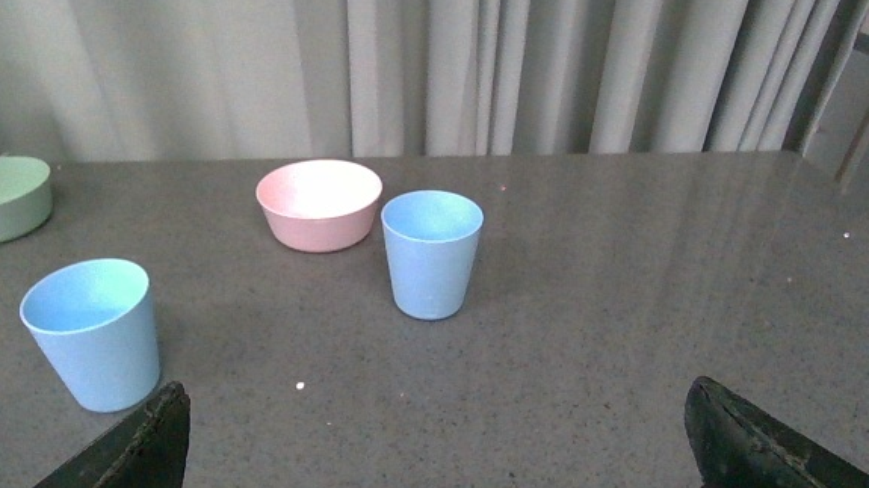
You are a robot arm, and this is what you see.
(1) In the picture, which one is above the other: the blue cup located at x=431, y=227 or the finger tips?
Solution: The blue cup located at x=431, y=227.
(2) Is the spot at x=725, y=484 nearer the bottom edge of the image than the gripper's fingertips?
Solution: Yes.
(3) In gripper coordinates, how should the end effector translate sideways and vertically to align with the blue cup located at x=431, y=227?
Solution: 2.8cm right; 15.3cm down.
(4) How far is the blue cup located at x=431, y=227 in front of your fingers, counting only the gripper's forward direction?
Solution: 36.4cm.
